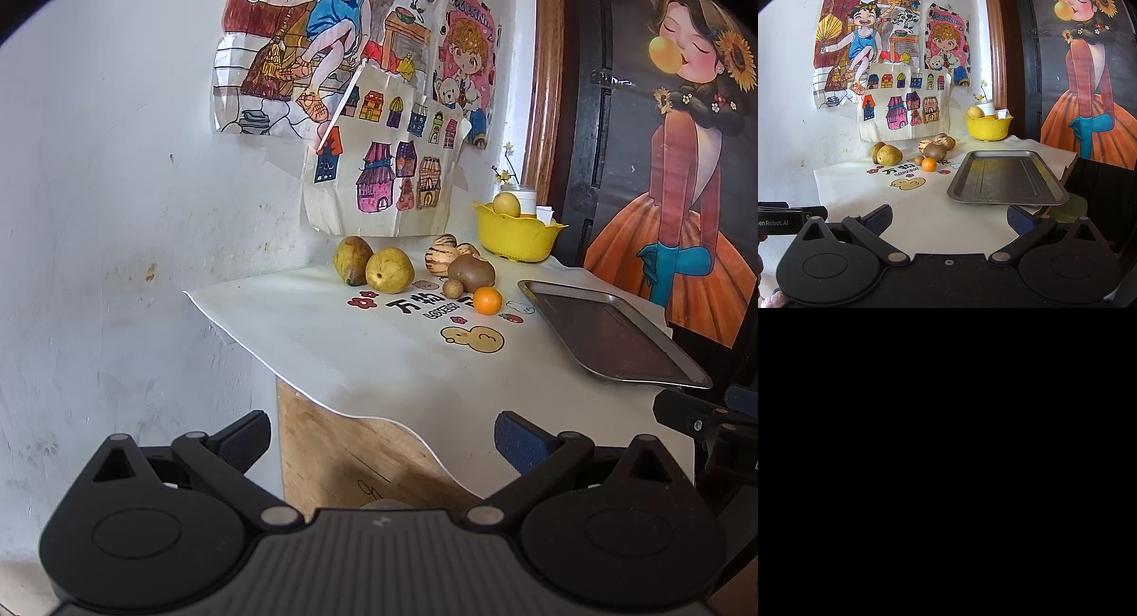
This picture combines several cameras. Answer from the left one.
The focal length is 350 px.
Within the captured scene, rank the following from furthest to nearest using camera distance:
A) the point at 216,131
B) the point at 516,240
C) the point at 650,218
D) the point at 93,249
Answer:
the point at 650,218, the point at 516,240, the point at 216,131, the point at 93,249

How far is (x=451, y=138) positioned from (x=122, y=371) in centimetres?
65.7

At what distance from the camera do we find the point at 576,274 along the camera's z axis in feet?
2.223

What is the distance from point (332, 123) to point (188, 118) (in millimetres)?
179

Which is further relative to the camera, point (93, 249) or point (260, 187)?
point (260, 187)

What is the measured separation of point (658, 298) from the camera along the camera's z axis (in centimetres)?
79.7

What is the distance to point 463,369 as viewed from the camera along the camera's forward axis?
28.0cm

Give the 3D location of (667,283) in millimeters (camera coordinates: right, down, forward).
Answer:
(834, -132, 769)

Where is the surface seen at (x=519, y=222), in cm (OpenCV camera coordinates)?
(26.6, -20.6, 62.3)

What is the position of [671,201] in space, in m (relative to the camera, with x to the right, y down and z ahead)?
(0.819, -0.359, 0.689)

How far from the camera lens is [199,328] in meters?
0.376

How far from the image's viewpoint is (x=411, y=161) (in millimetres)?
536

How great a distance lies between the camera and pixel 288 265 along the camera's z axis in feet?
1.466

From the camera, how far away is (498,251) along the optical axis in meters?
0.697

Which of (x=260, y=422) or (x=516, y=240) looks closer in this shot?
(x=260, y=422)

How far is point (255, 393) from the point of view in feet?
1.557

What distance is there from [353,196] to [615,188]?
2.633ft

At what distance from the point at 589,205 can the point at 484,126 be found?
0.429m

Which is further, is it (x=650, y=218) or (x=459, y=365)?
(x=650, y=218)

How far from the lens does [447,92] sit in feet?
1.781

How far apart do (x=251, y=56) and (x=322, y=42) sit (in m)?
0.106

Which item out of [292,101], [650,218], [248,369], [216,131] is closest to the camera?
[216,131]
